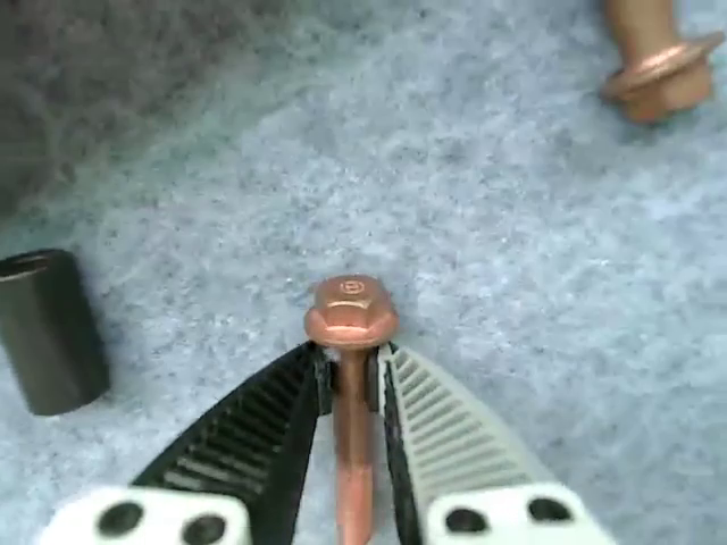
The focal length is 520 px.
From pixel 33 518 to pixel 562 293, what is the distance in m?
0.161

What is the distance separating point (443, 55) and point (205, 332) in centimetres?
8.4

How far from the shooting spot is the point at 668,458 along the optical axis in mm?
141

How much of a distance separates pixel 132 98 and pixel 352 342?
0.068 metres

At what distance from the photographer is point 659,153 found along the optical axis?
10.9 cm

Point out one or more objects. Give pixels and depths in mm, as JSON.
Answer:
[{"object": "copper bolt", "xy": [353, 386], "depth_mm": 120}, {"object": "dark sleeve", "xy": [51, 329], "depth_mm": 115}]

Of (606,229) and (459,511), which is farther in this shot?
(606,229)

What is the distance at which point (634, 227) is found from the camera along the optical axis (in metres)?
0.116

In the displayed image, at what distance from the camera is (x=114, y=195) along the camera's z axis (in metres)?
0.114

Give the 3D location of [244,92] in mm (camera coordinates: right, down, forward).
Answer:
(-23, -35, 105)

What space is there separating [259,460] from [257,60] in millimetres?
75

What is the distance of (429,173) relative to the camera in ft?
0.366

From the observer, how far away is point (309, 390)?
0.108m

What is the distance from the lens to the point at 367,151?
11.0cm

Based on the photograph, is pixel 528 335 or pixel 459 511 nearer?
pixel 459 511

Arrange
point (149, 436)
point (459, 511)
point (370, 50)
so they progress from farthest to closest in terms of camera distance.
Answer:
point (149, 436), point (370, 50), point (459, 511)

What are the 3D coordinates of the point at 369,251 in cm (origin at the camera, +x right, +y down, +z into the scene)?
(0.3, -0.3, 11.9)

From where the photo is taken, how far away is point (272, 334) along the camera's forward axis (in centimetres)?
12.7
